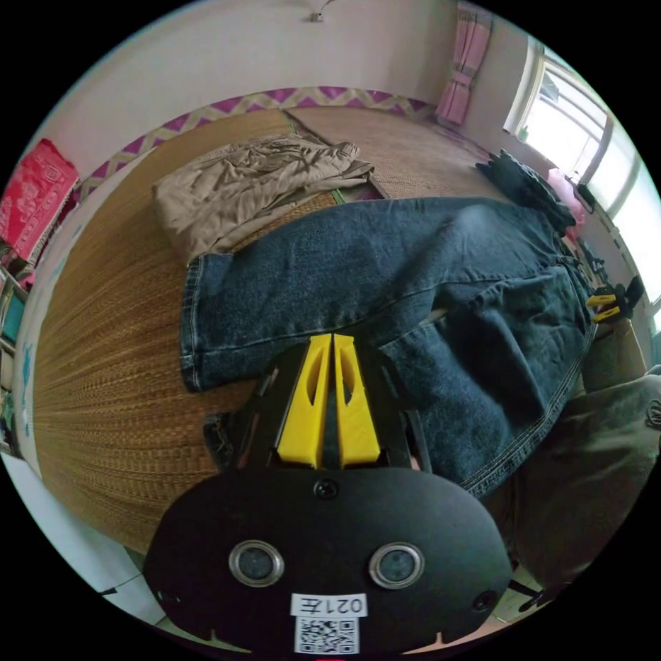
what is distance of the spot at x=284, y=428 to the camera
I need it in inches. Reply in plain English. From the lens, the spot at x=284, y=428 is about 2.7 inches away.
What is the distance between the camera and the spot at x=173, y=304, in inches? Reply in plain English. From the viewpoint of this photo, the spot at x=173, y=304 is 8.7 inches away.
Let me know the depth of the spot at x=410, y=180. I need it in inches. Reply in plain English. From where the picture was taken, the spot at x=410, y=180 is about 15.3 inches away.
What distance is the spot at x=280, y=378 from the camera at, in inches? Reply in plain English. From the look of it, the spot at x=280, y=378 is 3.6 inches from the camera.
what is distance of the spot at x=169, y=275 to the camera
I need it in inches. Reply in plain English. Seen from the camera, the spot at x=169, y=275 lies at a depth of 9.4 inches.
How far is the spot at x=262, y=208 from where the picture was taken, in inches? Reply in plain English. The picture puts the spot at x=262, y=208 at a depth of 9.9 inches.
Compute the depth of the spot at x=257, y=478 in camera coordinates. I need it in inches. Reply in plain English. The spot at x=257, y=478 appears at a camera distance of 1.9 inches.
